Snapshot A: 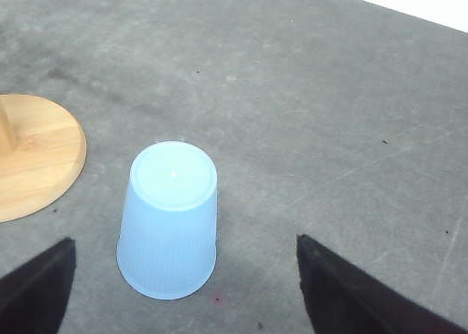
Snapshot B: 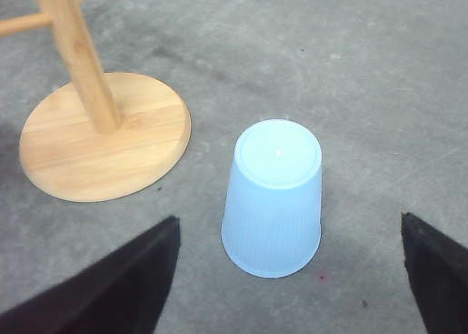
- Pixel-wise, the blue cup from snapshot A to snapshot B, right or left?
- Right
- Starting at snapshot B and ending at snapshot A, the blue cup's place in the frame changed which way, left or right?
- Left
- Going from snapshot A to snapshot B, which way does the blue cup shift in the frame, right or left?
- Right
